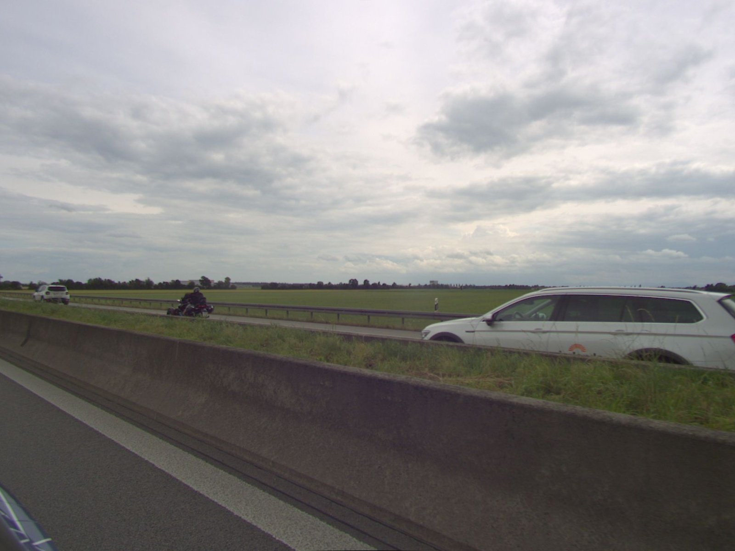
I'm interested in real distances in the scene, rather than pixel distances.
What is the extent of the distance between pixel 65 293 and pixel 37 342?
3165 cm

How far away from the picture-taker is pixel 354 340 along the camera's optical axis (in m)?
14.7

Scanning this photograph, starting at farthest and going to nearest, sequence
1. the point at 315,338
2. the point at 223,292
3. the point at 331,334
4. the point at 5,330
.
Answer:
the point at 223,292
the point at 331,334
the point at 315,338
the point at 5,330

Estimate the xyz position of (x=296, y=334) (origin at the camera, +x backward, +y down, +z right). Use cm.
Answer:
(-1632, 202, -254)

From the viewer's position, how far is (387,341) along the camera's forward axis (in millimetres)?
14161

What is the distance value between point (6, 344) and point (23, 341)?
1127 mm

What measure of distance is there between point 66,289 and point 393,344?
32371 millimetres

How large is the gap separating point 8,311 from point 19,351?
4.56 metres

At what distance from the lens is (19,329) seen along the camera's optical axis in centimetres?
980

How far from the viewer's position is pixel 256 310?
2651 cm

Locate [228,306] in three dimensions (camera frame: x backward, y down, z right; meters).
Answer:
(-19.64, 1.26, -5.96)

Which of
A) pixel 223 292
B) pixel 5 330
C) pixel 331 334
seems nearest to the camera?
pixel 5 330

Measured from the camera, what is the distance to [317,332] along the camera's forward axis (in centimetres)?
1766

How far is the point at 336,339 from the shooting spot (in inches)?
576

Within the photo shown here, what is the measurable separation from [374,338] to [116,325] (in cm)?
862

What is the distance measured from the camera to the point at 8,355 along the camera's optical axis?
31.0 ft

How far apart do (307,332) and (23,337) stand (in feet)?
31.2

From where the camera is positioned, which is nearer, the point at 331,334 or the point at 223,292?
the point at 331,334

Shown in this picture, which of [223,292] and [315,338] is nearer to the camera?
[315,338]

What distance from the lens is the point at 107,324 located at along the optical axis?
26.8 ft

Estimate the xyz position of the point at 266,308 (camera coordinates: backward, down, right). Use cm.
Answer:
(-2604, 179, -573)

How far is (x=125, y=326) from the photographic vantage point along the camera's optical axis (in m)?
7.94
